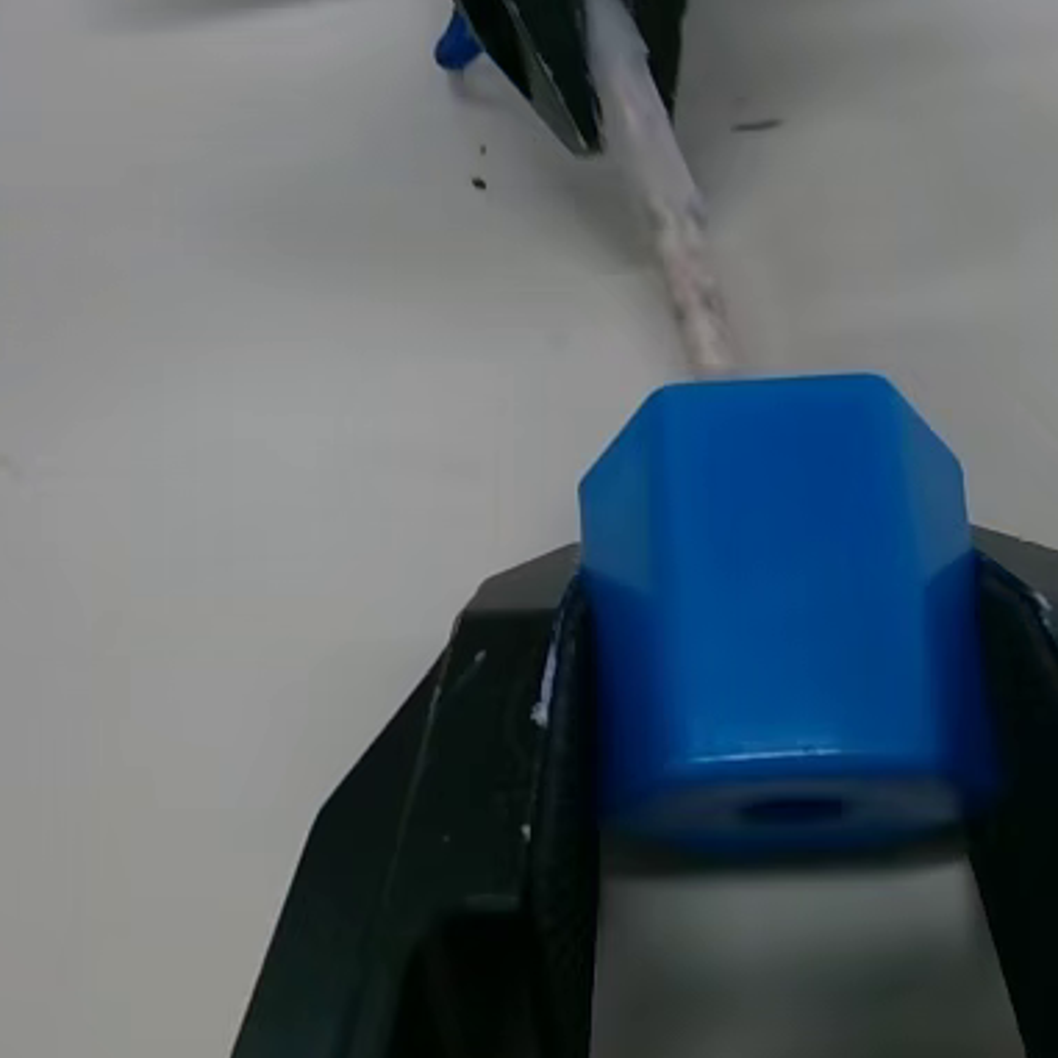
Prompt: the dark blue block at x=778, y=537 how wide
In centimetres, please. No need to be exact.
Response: 3 cm

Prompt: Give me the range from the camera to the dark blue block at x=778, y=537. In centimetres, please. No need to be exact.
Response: 8 cm

